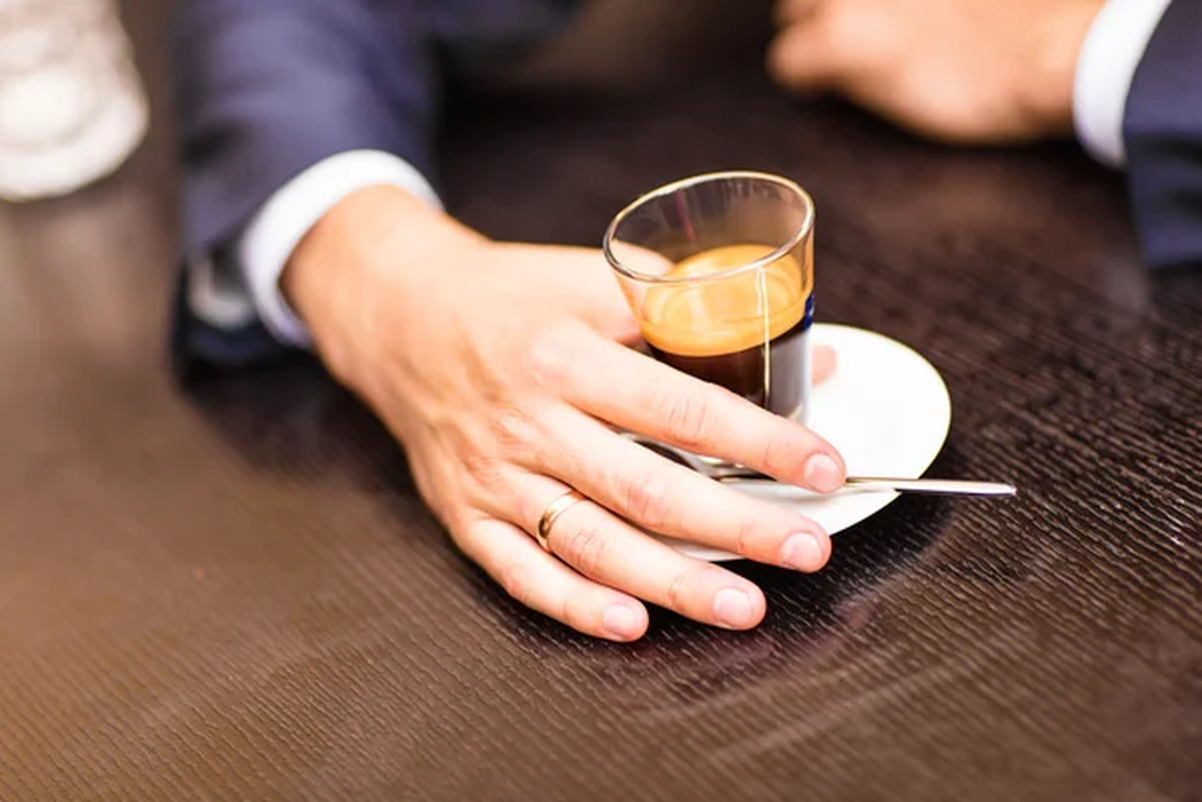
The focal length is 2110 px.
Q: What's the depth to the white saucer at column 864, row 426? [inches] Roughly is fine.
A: 25 inches.
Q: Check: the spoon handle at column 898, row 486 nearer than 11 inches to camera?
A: No.
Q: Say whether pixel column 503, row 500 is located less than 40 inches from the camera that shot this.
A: Yes.
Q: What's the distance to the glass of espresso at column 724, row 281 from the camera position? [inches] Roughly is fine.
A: 23 inches.
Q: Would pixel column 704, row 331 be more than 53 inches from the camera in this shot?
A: No.
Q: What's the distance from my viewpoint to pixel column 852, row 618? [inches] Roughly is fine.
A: 23 inches.
